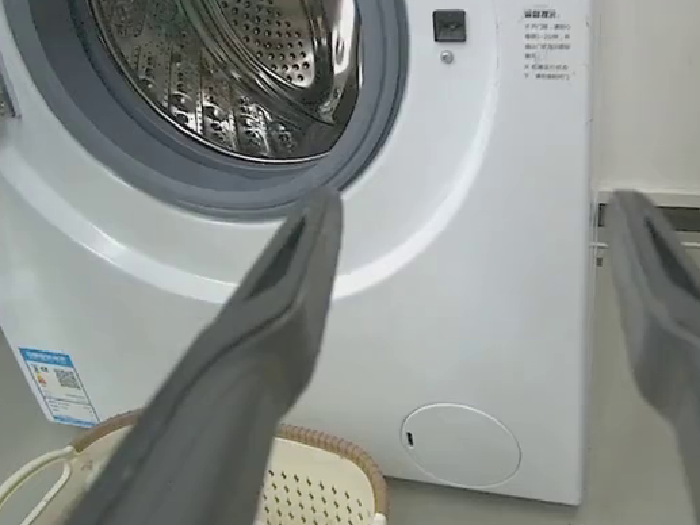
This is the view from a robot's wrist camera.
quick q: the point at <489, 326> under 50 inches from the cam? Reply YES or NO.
YES.

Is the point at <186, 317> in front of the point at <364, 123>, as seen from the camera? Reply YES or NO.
NO.

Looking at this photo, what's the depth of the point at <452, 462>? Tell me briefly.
Looks like 25.5 inches.

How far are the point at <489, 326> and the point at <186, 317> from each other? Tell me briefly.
About 11.2 inches apart.

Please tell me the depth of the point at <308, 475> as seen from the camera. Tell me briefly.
24.2 inches, roughly.

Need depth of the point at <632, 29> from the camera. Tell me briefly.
Roughly 33.4 inches.

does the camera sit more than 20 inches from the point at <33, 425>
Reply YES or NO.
YES.

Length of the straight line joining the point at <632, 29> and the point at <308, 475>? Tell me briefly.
The distance is about 27.5 inches.

